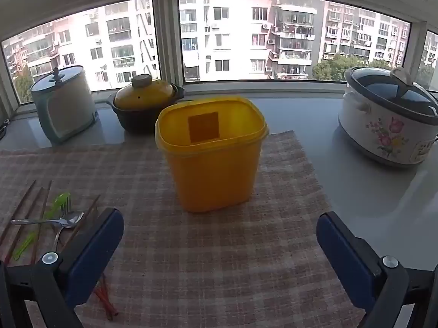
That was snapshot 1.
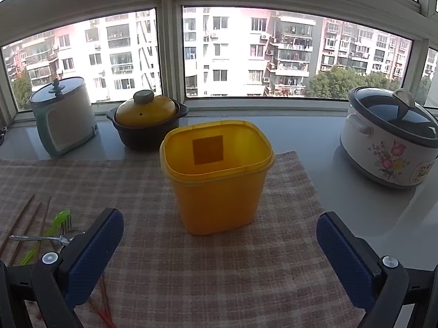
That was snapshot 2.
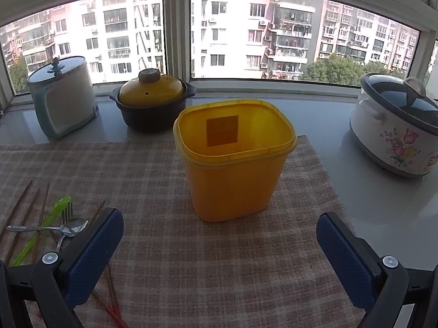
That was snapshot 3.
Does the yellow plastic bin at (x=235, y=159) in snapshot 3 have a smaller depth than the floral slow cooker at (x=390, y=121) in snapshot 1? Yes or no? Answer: Yes.
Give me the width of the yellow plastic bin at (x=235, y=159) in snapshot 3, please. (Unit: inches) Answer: 5.4 inches.
